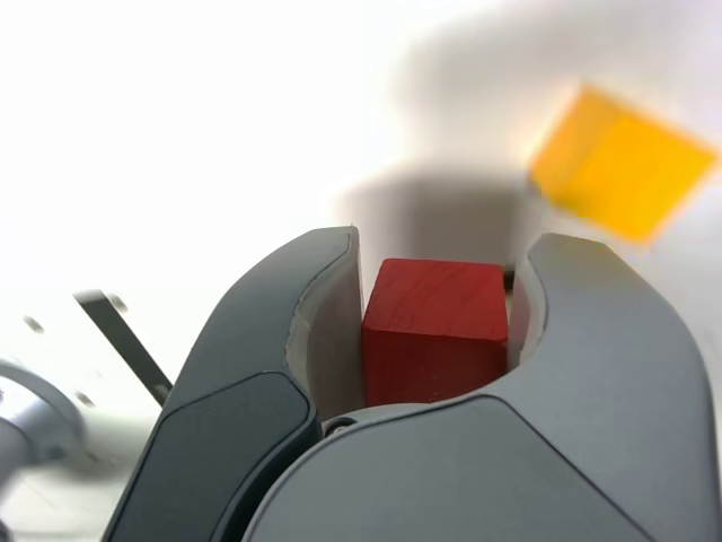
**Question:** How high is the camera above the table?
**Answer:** approximately 8 in

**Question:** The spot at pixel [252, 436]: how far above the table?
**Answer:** approximately 6 in

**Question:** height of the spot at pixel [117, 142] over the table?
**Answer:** approximately 0 in

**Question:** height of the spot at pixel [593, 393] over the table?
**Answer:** approximately 6 in

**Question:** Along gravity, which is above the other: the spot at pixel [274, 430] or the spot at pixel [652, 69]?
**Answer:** the spot at pixel [274, 430]

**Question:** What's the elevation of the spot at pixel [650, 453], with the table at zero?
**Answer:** approximately 6 in

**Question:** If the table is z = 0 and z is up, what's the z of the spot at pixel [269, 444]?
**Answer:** approximately 6 in

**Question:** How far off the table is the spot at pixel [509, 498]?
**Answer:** approximately 6 in

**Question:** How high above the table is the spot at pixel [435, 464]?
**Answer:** approximately 6 in

